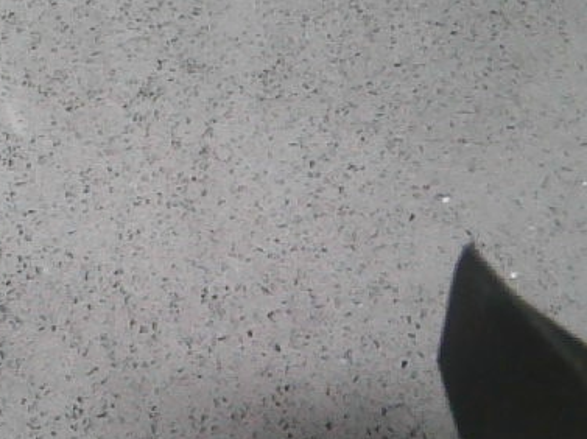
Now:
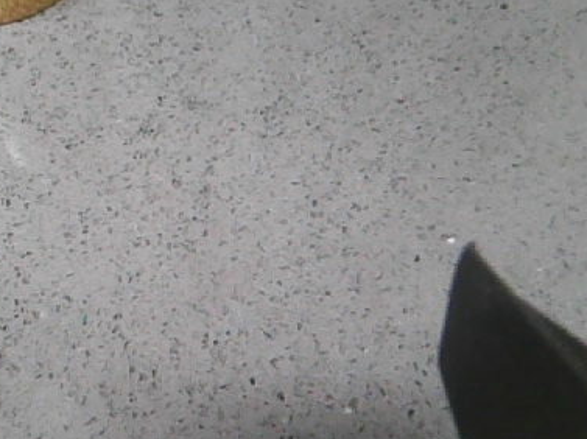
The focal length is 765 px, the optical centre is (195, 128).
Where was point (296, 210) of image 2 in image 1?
[294, 171]
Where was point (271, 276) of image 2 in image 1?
[269, 233]
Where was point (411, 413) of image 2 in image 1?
[405, 364]
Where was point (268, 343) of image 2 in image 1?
[266, 297]
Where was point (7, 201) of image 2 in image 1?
[9, 161]
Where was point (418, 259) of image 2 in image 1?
[413, 217]
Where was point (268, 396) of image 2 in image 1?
[265, 348]
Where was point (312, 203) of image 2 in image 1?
[309, 163]
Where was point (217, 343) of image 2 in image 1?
[215, 297]
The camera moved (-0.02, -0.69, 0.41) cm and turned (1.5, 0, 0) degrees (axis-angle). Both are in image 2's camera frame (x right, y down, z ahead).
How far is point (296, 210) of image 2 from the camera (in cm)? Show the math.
Match in image 1: (294, 171)
Lens distortion: small
With the camera's turn undone = (294, 171) rotated by (-1.5, 0, 0) degrees = (294, 191)
Disparity in y = 191 - 210 = -19 px
Pixels from centre = 191 - 128 = 63 px
Depth = (focal length * move down - pixels from centre * move ahead) / disparity = (765 * (-0.69) - 63 * 0.41) / (-19) = (-527.85 - 25.83) / (-19) = -553.68 / (-19) = 29.1 cm
